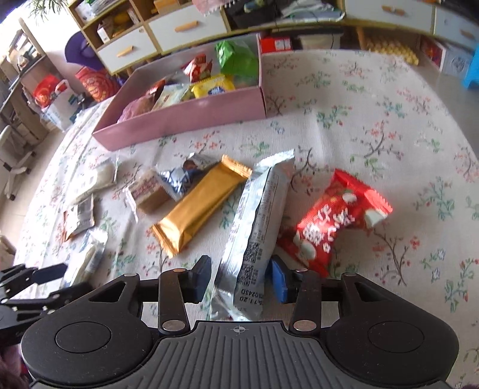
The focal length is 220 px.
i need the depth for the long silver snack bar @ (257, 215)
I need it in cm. 12.7 centimeters.
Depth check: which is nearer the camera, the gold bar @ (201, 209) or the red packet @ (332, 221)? The red packet.
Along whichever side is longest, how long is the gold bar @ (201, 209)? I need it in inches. 4.2 inches.
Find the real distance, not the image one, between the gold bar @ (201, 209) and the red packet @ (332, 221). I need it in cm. 11.2 centimeters.
